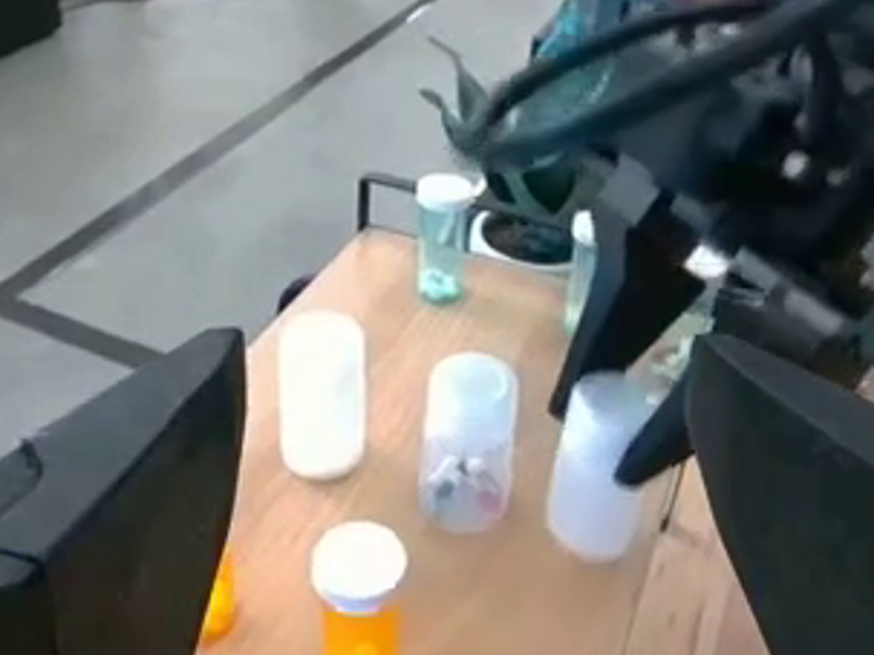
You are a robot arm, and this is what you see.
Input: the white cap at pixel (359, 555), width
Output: To fit around the white cap at pixel (359, 555), the fingers should spread 2.6 centimetres.
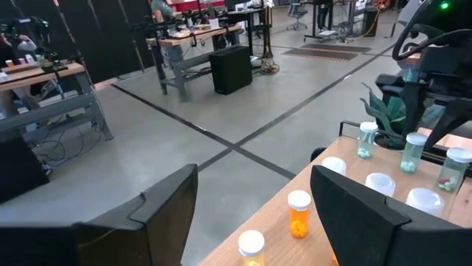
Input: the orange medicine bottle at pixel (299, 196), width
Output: To fit around the orange medicine bottle at pixel (299, 196), the fingers should spread 2.2 centimetres.
